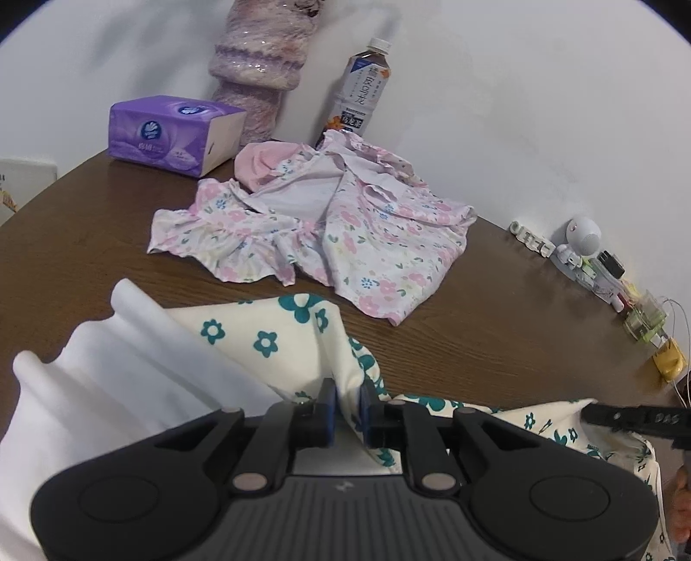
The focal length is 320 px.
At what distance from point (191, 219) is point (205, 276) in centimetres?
5.3

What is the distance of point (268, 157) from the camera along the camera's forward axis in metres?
0.303

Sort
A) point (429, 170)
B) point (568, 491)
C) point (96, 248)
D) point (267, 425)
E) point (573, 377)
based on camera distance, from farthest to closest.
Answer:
1. point (429, 170)
2. point (573, 377)
3. point (96, 248)
4. point (267, 425)
5. point (568, 491)

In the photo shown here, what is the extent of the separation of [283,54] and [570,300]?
1.908 ft

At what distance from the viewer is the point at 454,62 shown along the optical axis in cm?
37.4

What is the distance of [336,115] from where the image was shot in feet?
1.295

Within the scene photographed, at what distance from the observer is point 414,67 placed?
1.270 ft

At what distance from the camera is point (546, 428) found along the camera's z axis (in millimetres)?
199

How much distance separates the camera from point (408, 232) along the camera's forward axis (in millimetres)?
317

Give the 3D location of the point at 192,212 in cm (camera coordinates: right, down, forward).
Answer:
(-12.0, -7.8, 22.4)

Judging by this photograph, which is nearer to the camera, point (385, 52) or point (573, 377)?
point (573, 377)

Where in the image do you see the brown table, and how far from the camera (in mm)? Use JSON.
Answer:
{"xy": [497, 323], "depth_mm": 300}

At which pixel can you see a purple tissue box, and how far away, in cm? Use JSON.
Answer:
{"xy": [172, 134], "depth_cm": 24.6}

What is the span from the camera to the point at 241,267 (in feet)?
0.698

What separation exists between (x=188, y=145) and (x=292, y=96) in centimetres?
25.4

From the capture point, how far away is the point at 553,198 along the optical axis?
52.0 cm

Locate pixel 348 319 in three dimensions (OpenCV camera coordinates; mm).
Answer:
(2, 5, 223)

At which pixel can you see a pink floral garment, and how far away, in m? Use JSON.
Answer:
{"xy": [345, 233], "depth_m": 0.243}

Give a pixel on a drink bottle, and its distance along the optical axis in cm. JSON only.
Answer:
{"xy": [362, 90], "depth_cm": 36.5}

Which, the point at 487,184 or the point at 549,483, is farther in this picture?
the point at 487,184

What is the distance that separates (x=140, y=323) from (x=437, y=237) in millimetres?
296

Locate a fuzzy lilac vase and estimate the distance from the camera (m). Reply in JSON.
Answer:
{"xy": [259, 64], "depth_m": 0.299}
